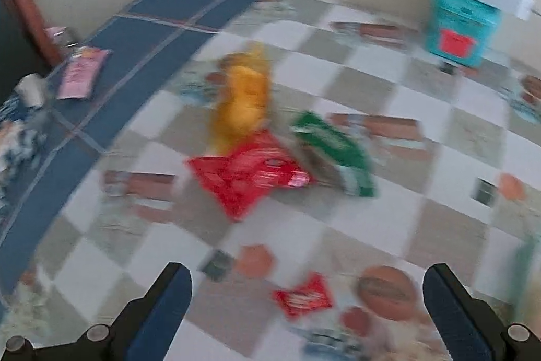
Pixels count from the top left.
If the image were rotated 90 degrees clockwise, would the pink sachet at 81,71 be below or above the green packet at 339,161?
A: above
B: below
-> A
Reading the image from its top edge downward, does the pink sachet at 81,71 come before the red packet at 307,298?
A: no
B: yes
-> B
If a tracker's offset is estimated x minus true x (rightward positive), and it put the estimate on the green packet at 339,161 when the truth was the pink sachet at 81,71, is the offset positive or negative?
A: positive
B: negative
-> A
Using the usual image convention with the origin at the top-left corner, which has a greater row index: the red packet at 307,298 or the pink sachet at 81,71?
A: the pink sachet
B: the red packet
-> B
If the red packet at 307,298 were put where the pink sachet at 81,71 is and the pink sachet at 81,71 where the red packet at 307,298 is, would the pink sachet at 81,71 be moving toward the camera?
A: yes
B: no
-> A
